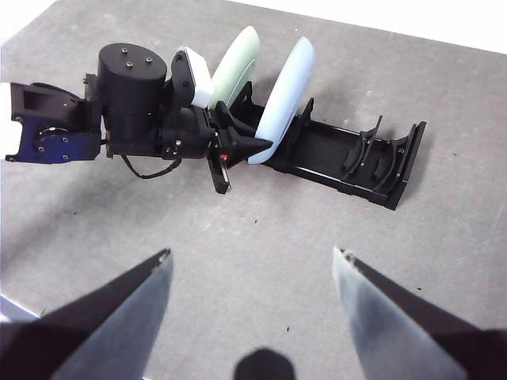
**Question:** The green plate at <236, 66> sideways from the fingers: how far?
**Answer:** Estimate: 3.2 centimeters left.

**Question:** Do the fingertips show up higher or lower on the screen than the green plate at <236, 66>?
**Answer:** The fingertips are lower in the 2D image.

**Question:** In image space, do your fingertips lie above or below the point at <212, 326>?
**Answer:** In the camera image, the fingertips are above the point at <212, 326>.

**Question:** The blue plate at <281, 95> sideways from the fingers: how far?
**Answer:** Estimate: 2.8 centimeters right.

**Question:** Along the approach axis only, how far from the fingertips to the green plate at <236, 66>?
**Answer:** It's 41.6 centimeters.

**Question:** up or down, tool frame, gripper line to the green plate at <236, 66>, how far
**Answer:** Go 5.1 centimeters up.

